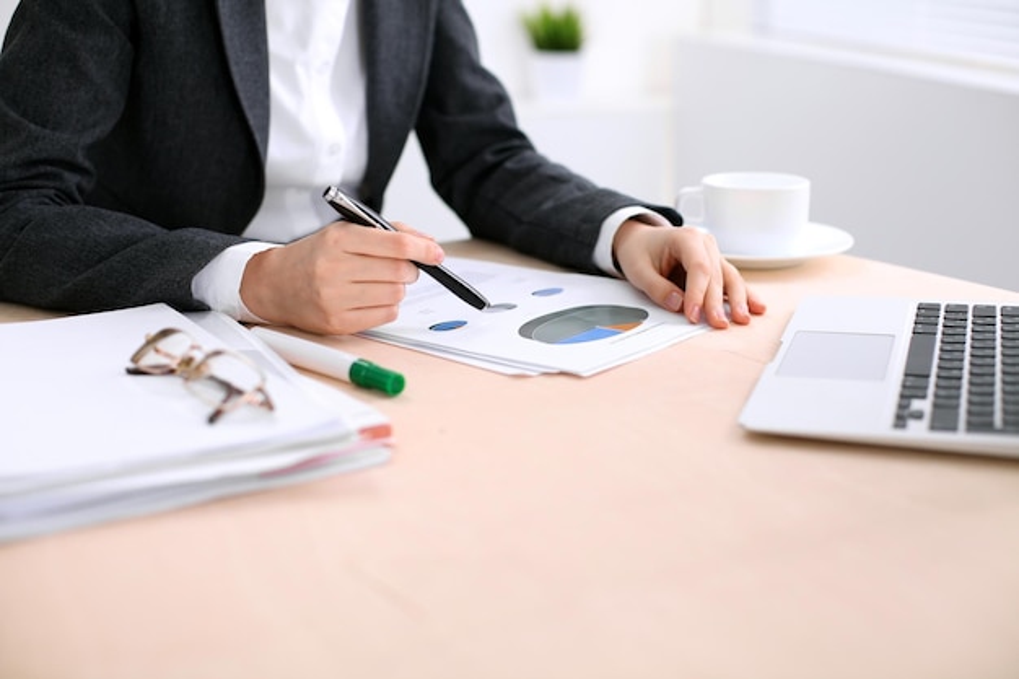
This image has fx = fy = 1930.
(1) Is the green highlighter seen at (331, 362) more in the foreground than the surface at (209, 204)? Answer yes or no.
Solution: Yes.
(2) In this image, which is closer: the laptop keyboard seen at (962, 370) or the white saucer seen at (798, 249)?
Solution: The laptop keyboard.
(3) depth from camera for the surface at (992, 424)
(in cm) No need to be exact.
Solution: Approximately 128 cm.
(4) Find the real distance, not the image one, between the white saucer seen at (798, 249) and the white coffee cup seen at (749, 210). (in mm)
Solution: Approximately 65 mm.
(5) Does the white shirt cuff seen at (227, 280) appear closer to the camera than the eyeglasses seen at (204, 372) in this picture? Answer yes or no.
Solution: No.
